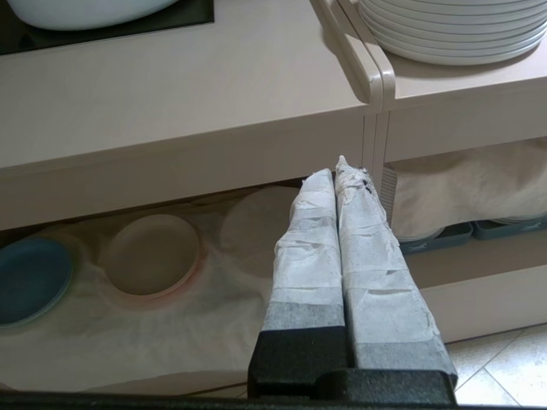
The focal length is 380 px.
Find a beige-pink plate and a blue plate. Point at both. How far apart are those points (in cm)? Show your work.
Beige-pink plate: at (154, 253), depth ≈ 80.2 cm
Blue plate: at (18, 280), depth ≈ 78.0 cm
Offset across the image ≈ 28.3 cm
Depth offset = 80.2 - 78.0 = 2.2 cm
Straight-line distance = √(offset across the image² + depth offset²) = √(28.3² + 2.2²) = 28.4 cm
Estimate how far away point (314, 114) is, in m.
0.406
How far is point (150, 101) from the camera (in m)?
0.447
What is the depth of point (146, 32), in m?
0.572
